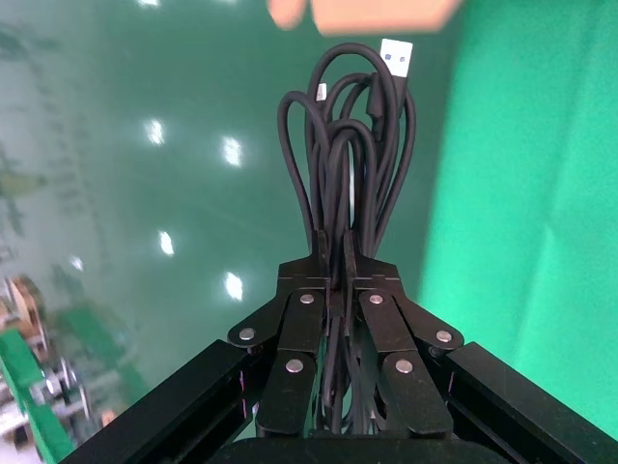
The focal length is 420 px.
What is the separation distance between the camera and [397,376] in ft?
0.299

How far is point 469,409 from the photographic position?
0.097 metres

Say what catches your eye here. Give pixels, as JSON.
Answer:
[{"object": "box", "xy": [366, 12]}, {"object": "data cable", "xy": [350, 146]}]

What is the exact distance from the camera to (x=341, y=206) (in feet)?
0.519

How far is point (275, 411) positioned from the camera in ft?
0.269
